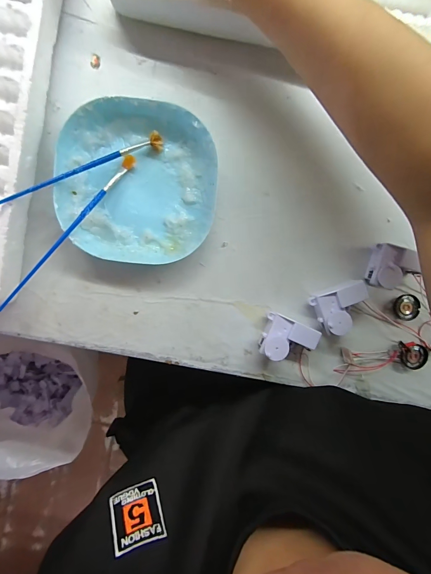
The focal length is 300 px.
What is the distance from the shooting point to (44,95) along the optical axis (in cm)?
24.9

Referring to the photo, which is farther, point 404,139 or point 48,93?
point 48,93

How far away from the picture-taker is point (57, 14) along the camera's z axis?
0.246 m

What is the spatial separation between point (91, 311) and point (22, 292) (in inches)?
2.47

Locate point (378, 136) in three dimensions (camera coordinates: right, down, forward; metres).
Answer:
(0.111, -0.103, 0.204)

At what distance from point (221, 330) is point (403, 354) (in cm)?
18.4

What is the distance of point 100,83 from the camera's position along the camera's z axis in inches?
10.47

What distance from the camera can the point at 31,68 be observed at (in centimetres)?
22.9

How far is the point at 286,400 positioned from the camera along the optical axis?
0.295 meters

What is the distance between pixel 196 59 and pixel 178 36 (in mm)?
24

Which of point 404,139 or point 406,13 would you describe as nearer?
point 404,139

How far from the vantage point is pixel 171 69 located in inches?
10.52

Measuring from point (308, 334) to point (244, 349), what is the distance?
6.3 cm

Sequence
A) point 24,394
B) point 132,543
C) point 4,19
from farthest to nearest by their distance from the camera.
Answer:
1. point 24,394
2. point 4,19
3. point 132,543

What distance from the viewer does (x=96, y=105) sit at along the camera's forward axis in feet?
0.800

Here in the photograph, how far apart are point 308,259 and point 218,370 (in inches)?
5.56

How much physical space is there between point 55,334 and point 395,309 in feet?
1.077

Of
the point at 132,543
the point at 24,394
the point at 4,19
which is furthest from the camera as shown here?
the point at 24,394

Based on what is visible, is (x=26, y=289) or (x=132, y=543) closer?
(x=132, y=543)

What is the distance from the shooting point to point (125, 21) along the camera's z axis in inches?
10.42

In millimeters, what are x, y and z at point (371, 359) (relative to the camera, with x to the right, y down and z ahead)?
(159, 74, 304)

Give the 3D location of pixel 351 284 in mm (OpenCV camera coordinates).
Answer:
(125, -2, 275)

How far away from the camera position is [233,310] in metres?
0.290
